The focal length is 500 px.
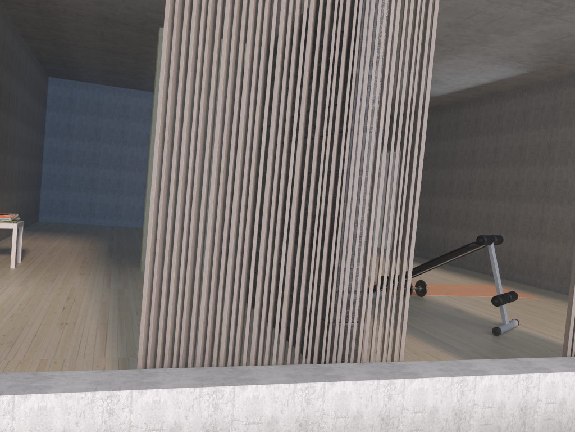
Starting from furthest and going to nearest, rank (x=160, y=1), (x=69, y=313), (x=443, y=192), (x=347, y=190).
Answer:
(x=443, y=192), (x=160, y=1), (x=69, y=313), (x=347, y=190)

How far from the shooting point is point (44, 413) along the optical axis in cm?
150

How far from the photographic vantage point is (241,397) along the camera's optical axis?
170 centimetres

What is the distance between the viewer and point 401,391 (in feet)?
6.25

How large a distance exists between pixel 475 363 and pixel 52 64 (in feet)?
27.8

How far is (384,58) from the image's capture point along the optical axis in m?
2.06

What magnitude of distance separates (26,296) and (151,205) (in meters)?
2.51

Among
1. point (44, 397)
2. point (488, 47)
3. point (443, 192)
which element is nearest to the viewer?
point (44, 397)

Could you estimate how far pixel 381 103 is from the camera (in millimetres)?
2036

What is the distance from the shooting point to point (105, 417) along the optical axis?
156cm

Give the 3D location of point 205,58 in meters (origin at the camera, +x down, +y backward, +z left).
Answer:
(-0.57, -1.79, 0.30)

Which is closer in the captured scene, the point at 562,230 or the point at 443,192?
the point at 562,230

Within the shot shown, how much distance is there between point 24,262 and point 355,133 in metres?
4.33

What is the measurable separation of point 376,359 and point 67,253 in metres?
4.88

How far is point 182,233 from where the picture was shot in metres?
1.84

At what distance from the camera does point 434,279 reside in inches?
258

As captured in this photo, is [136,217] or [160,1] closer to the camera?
[160,1]

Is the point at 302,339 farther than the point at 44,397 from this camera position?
Yes

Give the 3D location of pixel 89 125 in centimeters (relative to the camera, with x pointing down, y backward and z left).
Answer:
(-177, -979, 390)

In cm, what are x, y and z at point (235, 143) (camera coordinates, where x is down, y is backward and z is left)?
(-27, -186, 19)

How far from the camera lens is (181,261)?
1.81 m

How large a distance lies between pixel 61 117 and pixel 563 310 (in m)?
8.97

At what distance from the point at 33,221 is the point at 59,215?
75 cm
